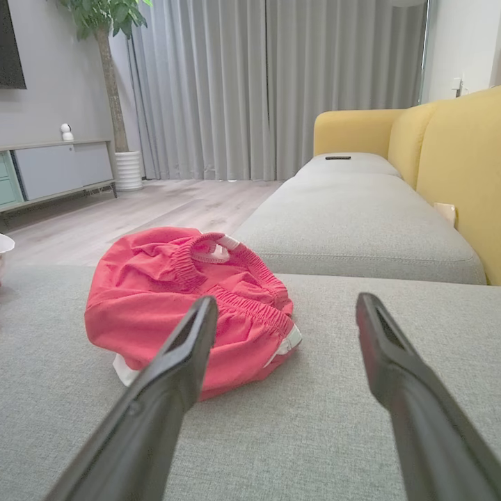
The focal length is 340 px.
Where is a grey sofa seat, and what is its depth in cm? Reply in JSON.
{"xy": [341, 225], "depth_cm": 77.3}
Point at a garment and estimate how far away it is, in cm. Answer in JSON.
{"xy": [161, 268], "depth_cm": 30.3}
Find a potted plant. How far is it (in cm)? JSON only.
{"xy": [124, 19], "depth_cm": 284.6}
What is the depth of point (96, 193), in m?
3.33
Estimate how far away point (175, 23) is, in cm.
344.6
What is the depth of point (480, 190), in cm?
78.4
